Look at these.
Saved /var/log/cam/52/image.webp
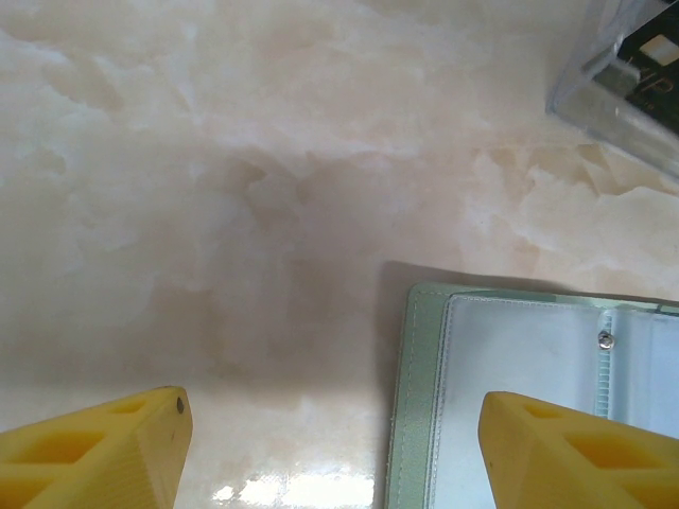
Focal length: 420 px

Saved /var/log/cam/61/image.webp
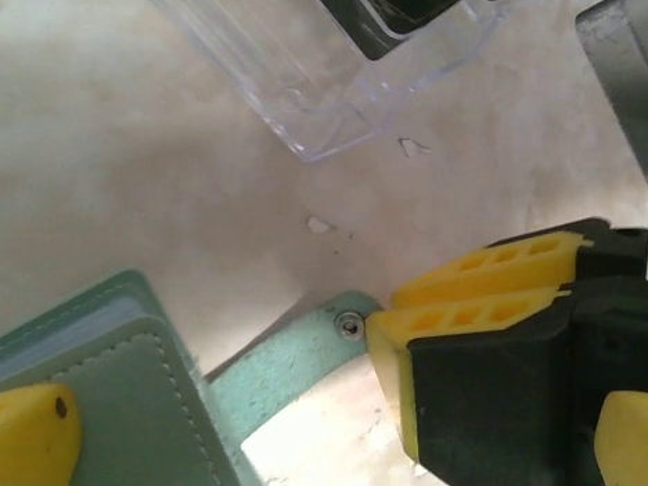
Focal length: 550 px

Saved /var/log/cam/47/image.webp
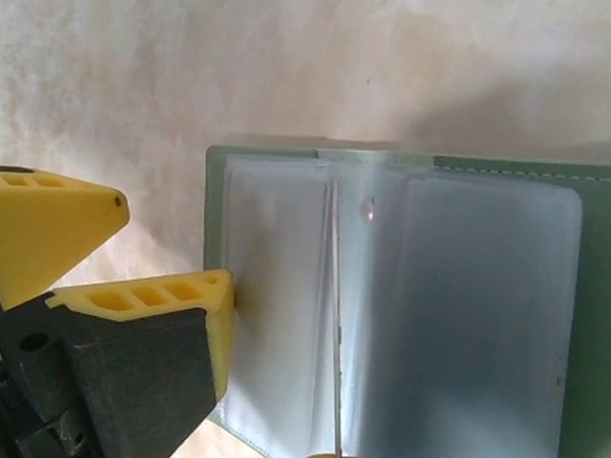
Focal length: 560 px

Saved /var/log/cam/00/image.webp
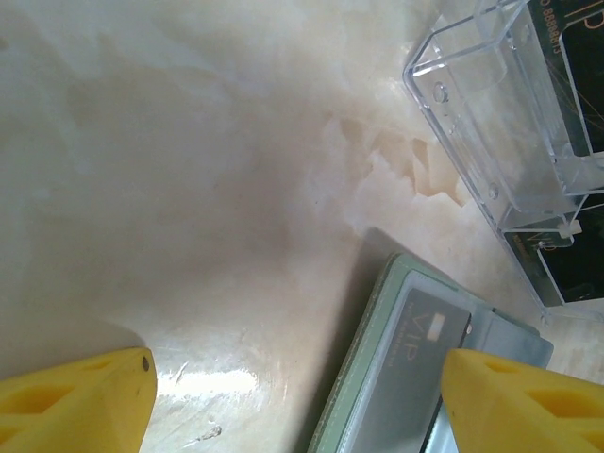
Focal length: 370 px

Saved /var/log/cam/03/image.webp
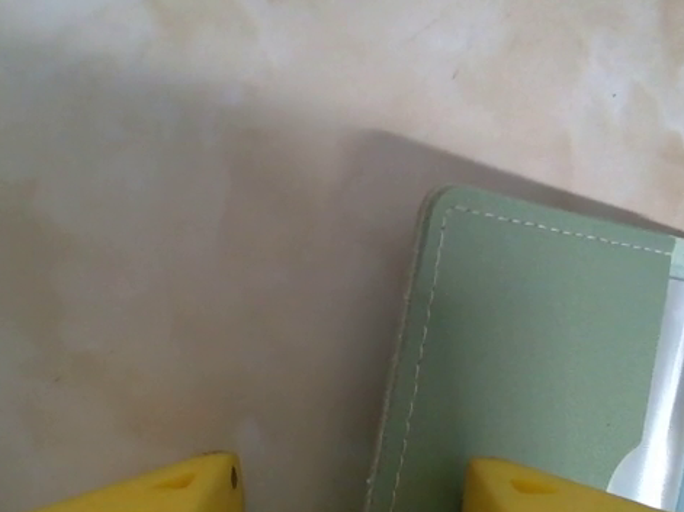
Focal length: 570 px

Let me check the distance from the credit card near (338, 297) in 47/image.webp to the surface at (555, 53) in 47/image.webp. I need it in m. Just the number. 0.079
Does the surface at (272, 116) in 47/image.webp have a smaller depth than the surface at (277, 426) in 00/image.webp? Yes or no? no
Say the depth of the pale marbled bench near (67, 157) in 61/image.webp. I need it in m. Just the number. 0.138
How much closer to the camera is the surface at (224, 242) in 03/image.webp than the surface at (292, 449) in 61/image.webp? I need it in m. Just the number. 0.081
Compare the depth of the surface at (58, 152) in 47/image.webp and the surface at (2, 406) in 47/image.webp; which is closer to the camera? surface at (2, 406) in 47/image.webp
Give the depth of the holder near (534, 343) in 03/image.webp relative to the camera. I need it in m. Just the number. 0.097
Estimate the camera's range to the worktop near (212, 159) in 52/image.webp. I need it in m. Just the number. 0.149
